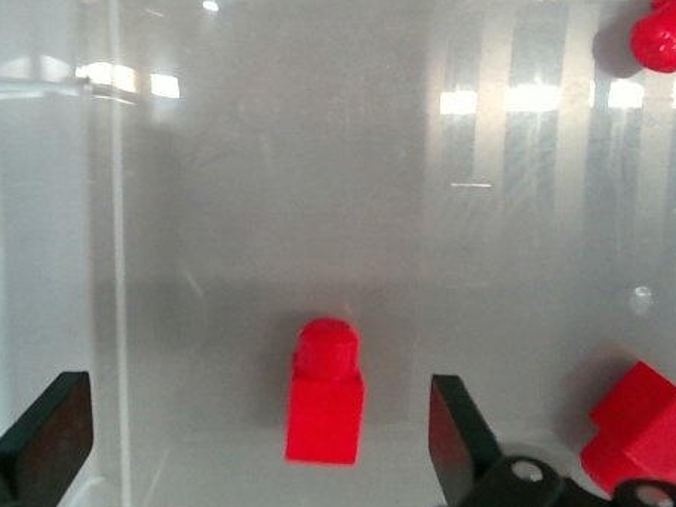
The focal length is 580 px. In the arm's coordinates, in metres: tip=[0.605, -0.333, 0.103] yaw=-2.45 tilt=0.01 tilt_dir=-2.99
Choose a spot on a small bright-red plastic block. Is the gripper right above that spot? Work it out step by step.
Small bright-red plastic block: at (325, 393)
Going straight down, the gripper lands at: (272, 302)
Gap right in the picture ≈ 0.023 m
Gap up in the picture ≈ -0.029 m
Picture right, in the arm's axes = (cos(yaw), sin(yaw)) = (cos(-2.45), sin(-2.45)) = (-0.770, -0.638)
Picture up, in the arm's axes = (-sin(yaw), cos(yaw)) = (0.638, -0.770)
Move = gap right × picture right + gap up × picture up = 0.023 × (-0.770, -0.638) + (-0.029) × (0.638, -0.770) = (-0.036, 0.008) m
Target = tip + move = (0.605, -0.333) + (-0.036, 0.008) = (0.569, -0.325) m
Distance to move = √((-0.036)² + 0.008²) = 0.037 m
Lined up (within 0.02 m)? 0.037 ≥ 0.02, so no
